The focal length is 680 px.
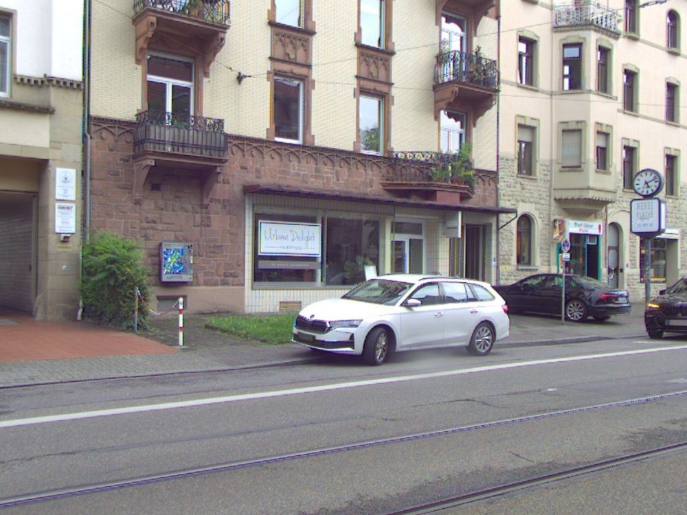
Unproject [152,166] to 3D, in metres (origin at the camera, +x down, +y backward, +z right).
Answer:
(-2.40, -18.00, -5.21)

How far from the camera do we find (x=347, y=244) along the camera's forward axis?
29115mm

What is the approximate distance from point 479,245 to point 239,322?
14.9m

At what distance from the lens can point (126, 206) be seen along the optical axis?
57.3 ft

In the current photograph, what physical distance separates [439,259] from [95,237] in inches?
531

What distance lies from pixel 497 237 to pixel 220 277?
1264 centimetres

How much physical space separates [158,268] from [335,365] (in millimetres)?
8250

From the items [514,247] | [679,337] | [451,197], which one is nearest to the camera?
[679,337]

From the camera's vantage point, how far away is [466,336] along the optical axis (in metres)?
13.4

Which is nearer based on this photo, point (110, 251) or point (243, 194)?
point (110, 251)

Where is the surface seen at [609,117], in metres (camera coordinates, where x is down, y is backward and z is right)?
(-5.73, -30.60, 11.14)

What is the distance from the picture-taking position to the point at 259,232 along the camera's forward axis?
20217 millimetres

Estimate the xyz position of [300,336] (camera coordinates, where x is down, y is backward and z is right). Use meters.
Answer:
(1.36, -11.98, -0.77)

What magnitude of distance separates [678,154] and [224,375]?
3360cm

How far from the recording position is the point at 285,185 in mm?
19769

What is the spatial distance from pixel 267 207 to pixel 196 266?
3.53 metres

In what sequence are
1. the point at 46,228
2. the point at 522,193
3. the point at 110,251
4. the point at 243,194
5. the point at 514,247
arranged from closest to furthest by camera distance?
the point at 110,251 → the point at 46,228 → the point at 243,194 → the point at 522,193 → the point at 514,247

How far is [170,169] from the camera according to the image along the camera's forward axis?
60.2 feet

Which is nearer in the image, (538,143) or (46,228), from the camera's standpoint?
(46,228)

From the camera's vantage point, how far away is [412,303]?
12.3m

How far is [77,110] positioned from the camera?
53.8ft

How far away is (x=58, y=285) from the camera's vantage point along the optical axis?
16014 millimetres

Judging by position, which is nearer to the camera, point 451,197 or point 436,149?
point 451,197
